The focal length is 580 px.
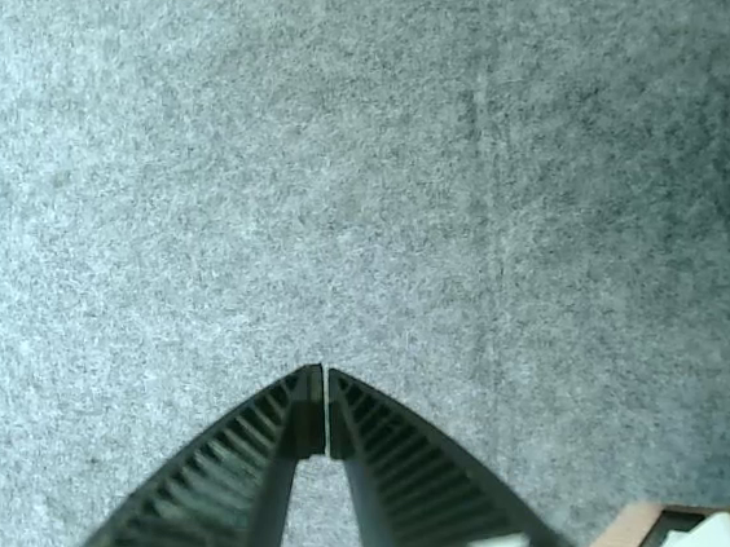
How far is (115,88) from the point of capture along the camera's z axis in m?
0.307

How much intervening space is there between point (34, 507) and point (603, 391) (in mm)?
324

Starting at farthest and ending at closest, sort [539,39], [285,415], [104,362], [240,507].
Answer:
[104,362] > [539,39] > [285,415] > [240,507]

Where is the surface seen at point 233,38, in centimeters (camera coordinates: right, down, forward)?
(-6.2, -11.1, 27.8)

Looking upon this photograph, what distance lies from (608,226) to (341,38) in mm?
138

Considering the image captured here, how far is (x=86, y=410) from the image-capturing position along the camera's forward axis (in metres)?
0.324

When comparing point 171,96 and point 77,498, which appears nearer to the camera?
point 171,96

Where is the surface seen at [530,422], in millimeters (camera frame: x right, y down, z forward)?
(65, 59, 232)

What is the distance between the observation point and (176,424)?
0.300 metres

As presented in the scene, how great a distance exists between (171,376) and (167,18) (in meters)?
0.181

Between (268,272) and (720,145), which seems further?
(268,272)

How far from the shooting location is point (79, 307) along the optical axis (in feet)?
1.060

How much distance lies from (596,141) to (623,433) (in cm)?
10.9

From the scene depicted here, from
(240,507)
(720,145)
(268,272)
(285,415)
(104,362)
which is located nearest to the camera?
(240,507)

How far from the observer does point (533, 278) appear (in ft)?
0.755

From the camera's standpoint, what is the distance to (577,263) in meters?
0.224

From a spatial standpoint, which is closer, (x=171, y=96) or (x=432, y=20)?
(x=432, y=20)

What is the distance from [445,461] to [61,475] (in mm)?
312

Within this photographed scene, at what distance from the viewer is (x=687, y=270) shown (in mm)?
210

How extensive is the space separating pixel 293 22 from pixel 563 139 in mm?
131

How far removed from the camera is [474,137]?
0.237 meters

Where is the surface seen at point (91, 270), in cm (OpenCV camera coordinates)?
(-15.0, -0.1, 31.9)

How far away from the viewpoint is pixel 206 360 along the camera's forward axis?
0.956ft
